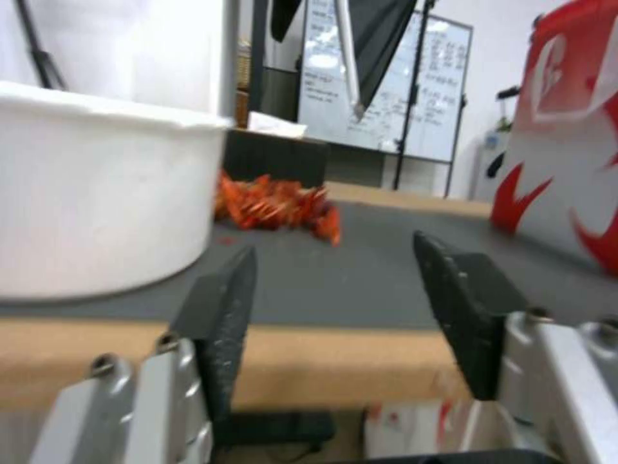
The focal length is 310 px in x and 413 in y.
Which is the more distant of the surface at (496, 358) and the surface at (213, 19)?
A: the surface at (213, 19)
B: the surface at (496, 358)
A
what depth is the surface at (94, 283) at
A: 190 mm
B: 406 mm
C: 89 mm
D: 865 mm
A
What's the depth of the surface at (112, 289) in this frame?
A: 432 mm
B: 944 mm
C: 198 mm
C
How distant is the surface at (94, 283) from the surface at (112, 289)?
11 mm
